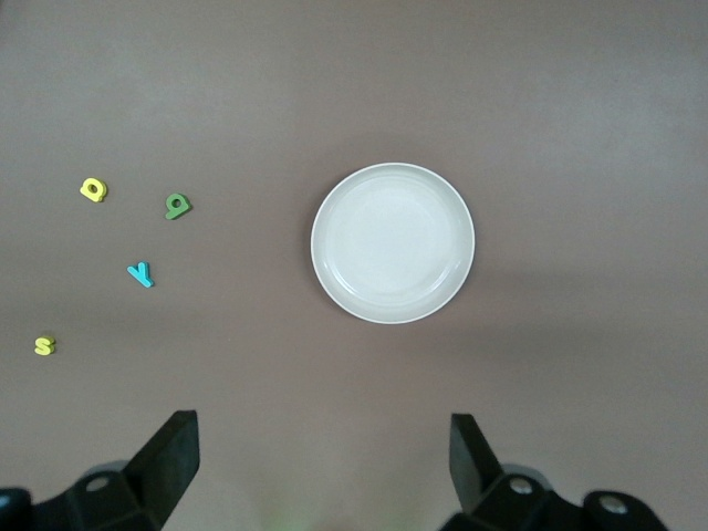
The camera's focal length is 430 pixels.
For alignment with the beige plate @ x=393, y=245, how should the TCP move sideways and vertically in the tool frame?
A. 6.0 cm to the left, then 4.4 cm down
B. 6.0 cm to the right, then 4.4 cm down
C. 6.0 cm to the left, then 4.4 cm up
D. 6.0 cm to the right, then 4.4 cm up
D.
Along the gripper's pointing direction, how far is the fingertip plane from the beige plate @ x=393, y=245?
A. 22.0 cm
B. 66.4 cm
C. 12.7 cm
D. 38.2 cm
D.
